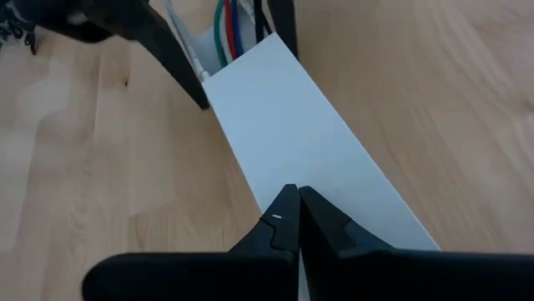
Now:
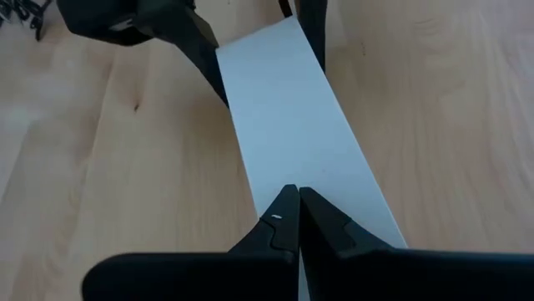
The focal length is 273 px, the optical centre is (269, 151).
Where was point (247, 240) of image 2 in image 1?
on the gripper
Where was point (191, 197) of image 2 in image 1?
[151, 114]
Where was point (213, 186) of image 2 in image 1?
[168, 99]
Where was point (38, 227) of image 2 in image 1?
[22, 180]
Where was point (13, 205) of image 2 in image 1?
out of view
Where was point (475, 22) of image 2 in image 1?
out of view
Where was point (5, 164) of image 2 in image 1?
out of view
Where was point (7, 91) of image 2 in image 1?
out of view
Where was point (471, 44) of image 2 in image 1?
out of view
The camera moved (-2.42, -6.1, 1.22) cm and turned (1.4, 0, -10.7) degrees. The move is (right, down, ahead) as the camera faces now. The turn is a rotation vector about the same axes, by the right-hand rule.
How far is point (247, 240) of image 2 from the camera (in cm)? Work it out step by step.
In image 1: it moves with the camera, so can't triangulate
Depth by eye ~ 6.4 cm
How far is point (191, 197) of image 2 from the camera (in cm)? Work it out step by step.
In image 1: (151, 114)
Lens distortion: small
With the camera's turn undone = (151, 114) rotated by (-1.4, 0, 10.7) degrees = (160, 100)
Parallax in y = 100 - 197 = -97 px
Pixels from centre = 100 - 151 = -51 px
Depth = (focal length * move down - pixels from centre * move ahead) / parallax = (273 * (-6.1) - (-51) * 1.22) / (-97) = (-1665.3 - (-62.22)) / (-97) = -1603.08 / (-97) = 16.5 cm
